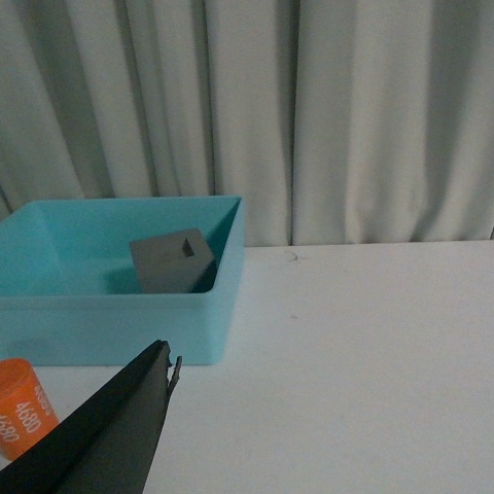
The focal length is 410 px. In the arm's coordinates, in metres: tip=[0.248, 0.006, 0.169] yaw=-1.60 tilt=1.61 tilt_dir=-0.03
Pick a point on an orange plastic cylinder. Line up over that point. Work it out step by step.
Orange plastic cylinder: at (7, 395)
Going straight down, the gripper lands: below the image
Offset right in the image ≈ -0.236 m
Offset up in the image ≈ 0.152 m
Image right, in the arm's axes = (cos(yaw), sin(yaw)) = (cos(-1.60), sin(-1.60)) = (-0.029, -1.000)
Image up, in the arm's axes = (-sin(yaw), cos(yaw)) = (1.000, -0.029)
Move = offset right × image right + offset up × image up = -0.236 × (-0.029, -1.000) + 0.152 × (1.000, -0.029) = (0.159, 0.232) m
Target = tip + move = (0.248, 0.006) + (0.159, 0.232) = (0.407, 0.238) m
Length of the move = √(0.159² + 0.232²) = 0.281 m
Already lined up (within 0.02 m)? 0.281 ≥ 0.02, so no
